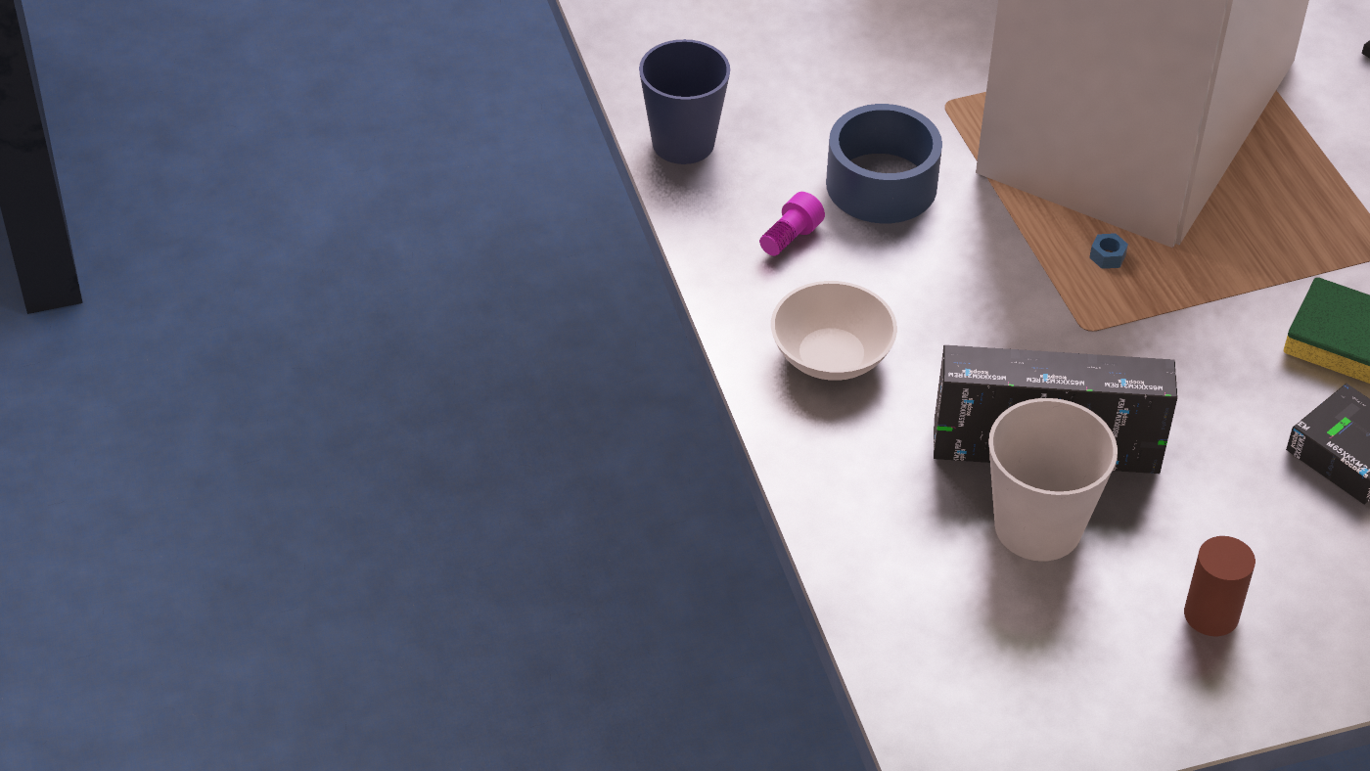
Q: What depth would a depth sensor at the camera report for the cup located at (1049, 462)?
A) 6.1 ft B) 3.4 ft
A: A)
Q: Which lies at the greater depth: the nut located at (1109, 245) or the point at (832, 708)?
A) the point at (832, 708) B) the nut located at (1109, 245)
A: A)
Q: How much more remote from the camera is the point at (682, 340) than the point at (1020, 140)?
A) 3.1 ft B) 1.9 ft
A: A)
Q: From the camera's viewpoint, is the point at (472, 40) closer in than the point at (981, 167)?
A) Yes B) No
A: B)
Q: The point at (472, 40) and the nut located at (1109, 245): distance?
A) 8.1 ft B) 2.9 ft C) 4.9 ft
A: C)
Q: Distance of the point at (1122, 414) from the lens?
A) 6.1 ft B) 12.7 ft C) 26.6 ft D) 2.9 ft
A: A)
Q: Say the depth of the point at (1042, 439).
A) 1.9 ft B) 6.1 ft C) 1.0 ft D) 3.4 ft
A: B)
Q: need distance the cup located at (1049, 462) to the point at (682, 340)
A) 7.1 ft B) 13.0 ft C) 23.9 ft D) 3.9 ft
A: D)
